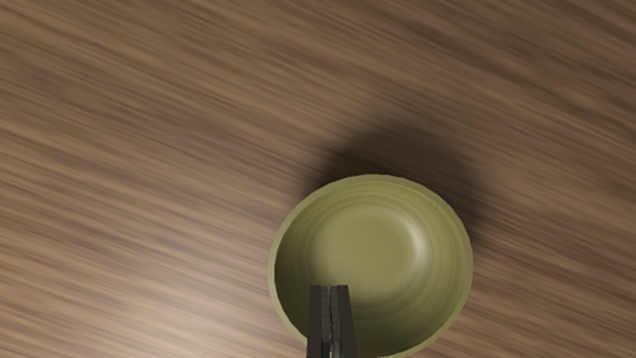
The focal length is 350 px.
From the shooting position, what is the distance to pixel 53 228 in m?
0.177

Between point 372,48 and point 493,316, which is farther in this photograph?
point 493,316

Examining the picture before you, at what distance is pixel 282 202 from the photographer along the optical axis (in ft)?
0.575

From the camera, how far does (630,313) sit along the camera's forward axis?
19.1 cm

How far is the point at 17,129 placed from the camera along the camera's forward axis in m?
0.166

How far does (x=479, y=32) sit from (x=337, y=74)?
0.220 feet

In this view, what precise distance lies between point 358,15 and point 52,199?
0.568ft

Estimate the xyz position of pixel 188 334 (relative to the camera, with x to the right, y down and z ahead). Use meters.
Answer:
(-0.071, 0.085, 0.191)

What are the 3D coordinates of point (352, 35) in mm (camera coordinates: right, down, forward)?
(16, -65, 158)

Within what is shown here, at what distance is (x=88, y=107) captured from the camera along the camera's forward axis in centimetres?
16.4

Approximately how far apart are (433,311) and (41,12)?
0.745 feet

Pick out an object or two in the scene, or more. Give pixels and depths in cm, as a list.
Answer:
- bowl (379, 262): 17.9 cm

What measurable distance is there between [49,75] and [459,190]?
203 millimetres

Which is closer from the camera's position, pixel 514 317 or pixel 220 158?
pixel 220 158

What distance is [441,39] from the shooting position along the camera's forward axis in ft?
0.522

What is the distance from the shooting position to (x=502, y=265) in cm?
18.4

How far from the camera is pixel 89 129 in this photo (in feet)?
0.546

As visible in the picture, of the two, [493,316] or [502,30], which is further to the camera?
[493,316]
